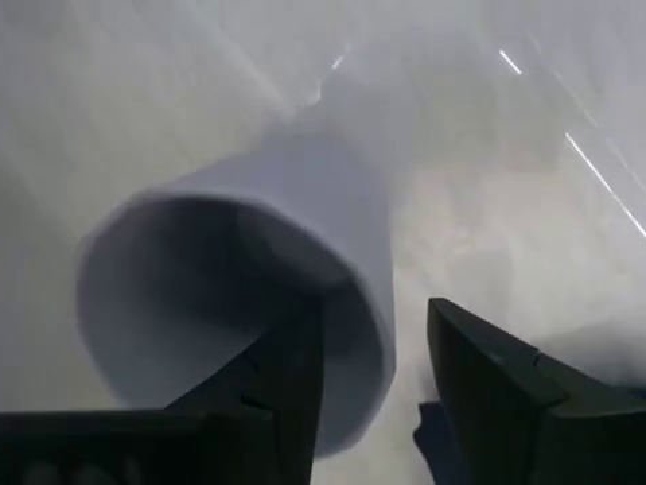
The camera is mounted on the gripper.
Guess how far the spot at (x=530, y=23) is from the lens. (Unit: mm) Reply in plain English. The distance from the camera to the spot at (x=530, y=23) is 157 mm.
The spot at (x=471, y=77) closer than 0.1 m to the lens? no
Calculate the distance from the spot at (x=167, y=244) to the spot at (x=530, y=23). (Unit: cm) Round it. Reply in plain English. The vector from the spot at (x=167, y=244) to the spot at (x=530, y=23) has a length of 15 cm.
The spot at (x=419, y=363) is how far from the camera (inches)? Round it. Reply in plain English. Relative to the camera, the spot at (x=419, y=363) sits at a depth of 9 in.
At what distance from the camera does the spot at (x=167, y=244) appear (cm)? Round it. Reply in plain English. The spot at (x=167, y=244) sits 15 cm from the camera.
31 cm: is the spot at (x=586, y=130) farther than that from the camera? no
